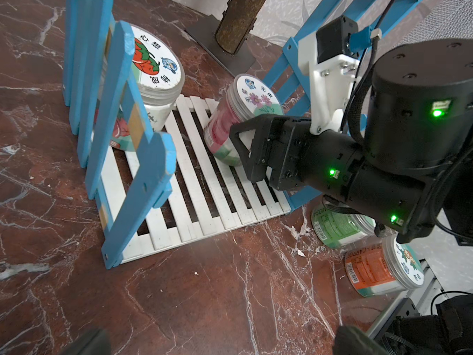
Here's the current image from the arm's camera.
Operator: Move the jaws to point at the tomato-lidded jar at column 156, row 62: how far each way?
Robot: 6.2 cm to the left; 10.1 cm up
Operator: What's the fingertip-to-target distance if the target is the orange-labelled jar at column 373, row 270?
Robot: 39.1 cm
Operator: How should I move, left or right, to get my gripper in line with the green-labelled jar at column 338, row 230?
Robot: Right
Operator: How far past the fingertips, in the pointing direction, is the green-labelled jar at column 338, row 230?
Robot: 27.5 cm
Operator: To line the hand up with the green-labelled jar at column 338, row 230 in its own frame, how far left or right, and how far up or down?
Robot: 19.8 cm to the right; 12.7 cm down
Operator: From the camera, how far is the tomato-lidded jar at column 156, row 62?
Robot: 22.8 cm
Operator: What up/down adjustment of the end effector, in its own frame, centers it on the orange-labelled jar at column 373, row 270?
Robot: 17.7 cm down
